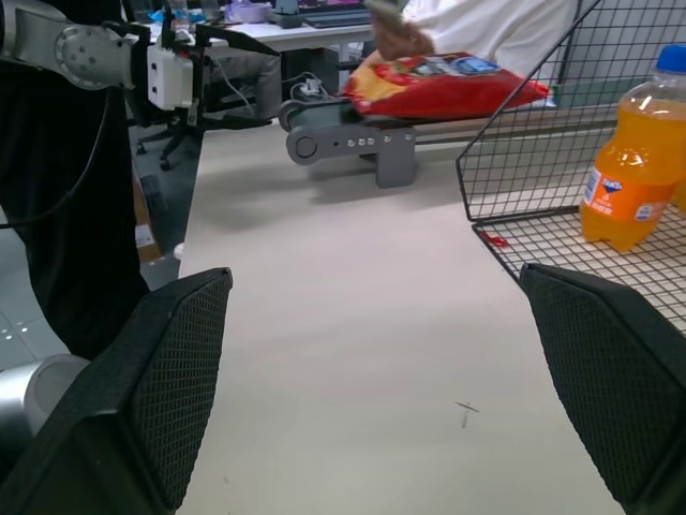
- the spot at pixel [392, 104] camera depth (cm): 44.7
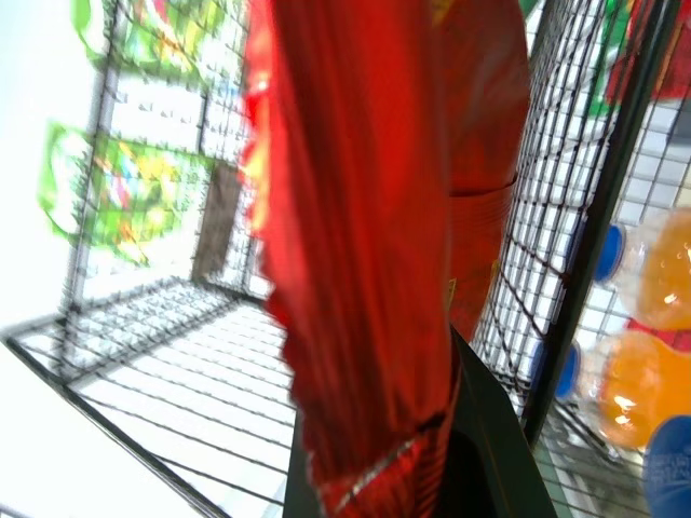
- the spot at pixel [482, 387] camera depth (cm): 7.2
